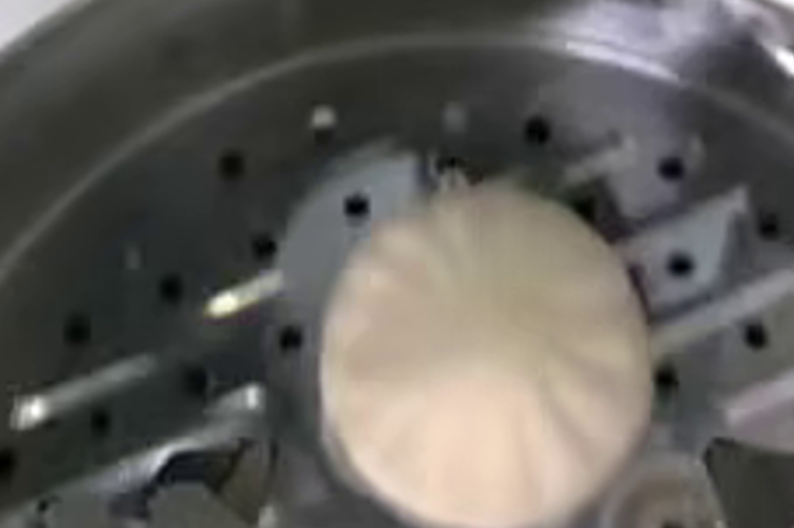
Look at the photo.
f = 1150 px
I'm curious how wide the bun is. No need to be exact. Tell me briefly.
Something like 7 cm.

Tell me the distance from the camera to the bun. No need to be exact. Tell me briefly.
The bun sits about 24 cm away.

